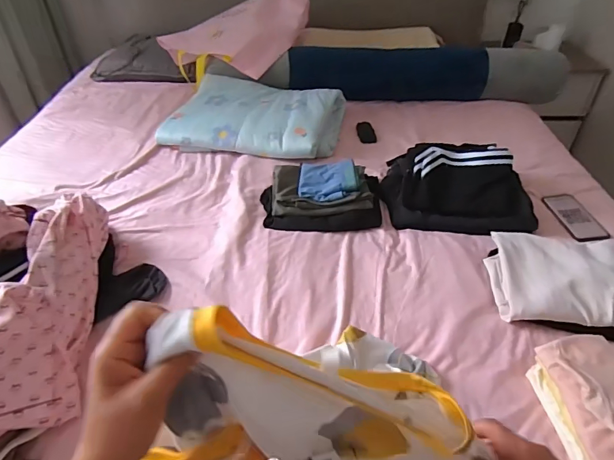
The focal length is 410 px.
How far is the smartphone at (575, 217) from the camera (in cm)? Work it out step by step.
Opposite edges: (542, 198), (610, 237)
True size across the line of sight ≈ 18.6 cm
Size in the image = sqrt((610 - 542)^2 + (237 - 198)^2) = 78 px
Distance from the camera = focal length * true size / size in the image = 410 * 18.6 / 78 = 97.8 cm
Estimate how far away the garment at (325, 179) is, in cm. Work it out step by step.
Opposite edges: (297, 186), (361, 180)
True size across the line of sight ≈ 15.8 cm
Size in the image = sqrt((361 - 297)^2 + (186 - 180)^2) = 64 px
Distance from the camera = focal length * true size / size in the image = 410 * 15.8 / 64 = 101.2 cm
